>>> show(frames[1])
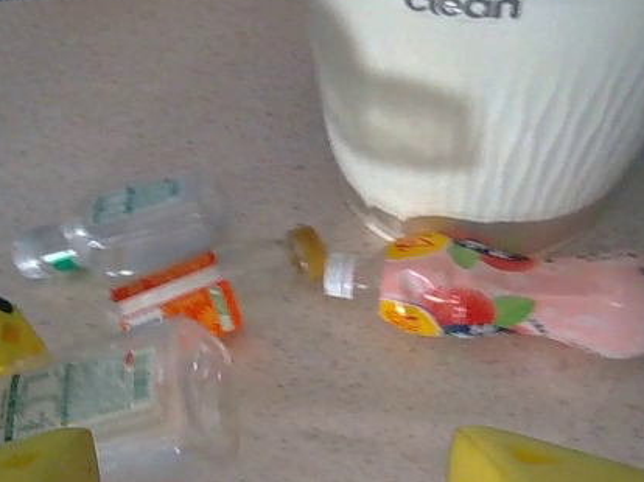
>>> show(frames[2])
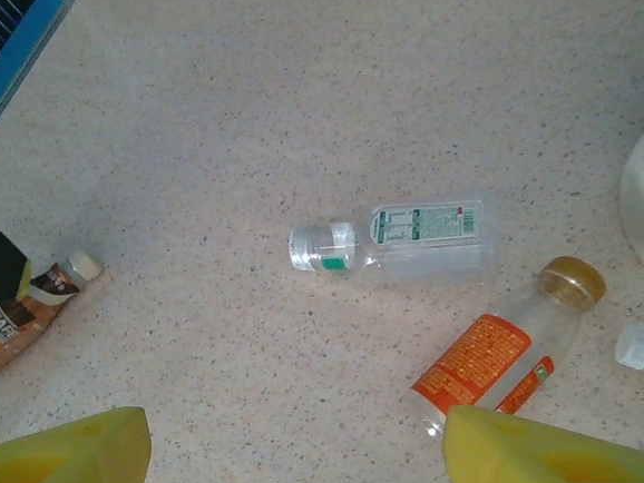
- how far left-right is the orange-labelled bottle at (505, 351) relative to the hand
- 136 mm to the right.
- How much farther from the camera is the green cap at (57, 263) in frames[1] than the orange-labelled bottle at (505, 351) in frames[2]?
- 197 mm.
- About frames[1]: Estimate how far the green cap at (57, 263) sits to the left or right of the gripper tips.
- 162 mm to the left.
